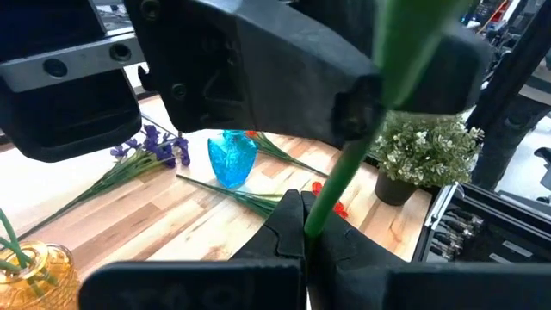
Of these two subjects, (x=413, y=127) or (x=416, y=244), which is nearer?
(x=413, y=127)

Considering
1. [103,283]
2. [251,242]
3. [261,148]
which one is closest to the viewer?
[103,283]

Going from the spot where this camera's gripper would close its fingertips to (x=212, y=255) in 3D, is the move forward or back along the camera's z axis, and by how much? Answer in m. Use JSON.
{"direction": "forward", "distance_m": 0.304}

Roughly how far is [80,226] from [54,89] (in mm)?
416

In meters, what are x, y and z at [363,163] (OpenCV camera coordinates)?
(0.204, 0.014, 0.658)

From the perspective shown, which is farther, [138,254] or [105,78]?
[138,254]

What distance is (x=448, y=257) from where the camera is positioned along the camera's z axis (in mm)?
647

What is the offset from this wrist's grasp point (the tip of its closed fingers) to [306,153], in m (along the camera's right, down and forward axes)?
(0.059, -0.027, 0.546)

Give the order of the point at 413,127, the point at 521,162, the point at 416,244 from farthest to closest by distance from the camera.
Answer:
1. the point at 521,162
2. the point at 416,244
3. the point at 413,127

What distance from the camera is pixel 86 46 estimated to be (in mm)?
87

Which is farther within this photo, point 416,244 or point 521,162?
point 521,162

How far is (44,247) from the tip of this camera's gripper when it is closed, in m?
0.324

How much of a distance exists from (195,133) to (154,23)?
60.0 centimetres

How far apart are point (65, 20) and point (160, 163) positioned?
482mm

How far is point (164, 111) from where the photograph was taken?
2.326 ft

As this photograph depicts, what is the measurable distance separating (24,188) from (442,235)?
837 mm

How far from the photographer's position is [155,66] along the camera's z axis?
8.3 centimetres

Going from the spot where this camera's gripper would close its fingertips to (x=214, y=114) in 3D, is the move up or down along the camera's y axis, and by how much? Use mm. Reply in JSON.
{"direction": "up", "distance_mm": 34}

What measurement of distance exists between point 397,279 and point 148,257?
0.431m

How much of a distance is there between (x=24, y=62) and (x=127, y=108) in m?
0.032

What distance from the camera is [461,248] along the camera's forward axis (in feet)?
2.022

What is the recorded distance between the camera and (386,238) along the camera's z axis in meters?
0.487

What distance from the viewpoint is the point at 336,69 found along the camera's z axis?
0.050m

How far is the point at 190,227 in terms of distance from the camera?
1.468ft

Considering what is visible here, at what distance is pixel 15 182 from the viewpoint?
1.528 ft

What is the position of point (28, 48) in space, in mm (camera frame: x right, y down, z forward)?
(-79, -34, 87)

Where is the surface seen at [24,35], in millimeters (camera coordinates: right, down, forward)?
(-78, -38, 86)
